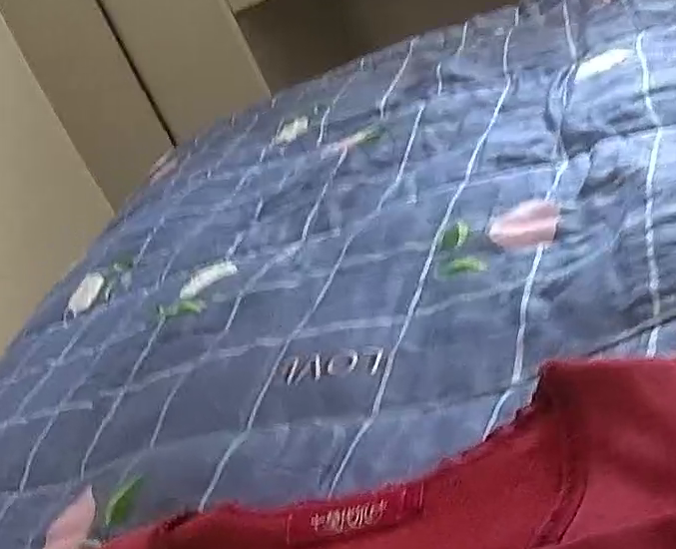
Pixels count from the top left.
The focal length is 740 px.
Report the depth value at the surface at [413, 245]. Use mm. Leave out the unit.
456
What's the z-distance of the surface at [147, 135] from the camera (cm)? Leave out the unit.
174.8
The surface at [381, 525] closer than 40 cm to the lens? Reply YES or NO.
YES
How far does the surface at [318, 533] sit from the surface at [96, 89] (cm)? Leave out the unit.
165.2
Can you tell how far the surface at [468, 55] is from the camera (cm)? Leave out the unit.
78.8
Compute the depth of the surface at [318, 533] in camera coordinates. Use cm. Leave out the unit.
27.3
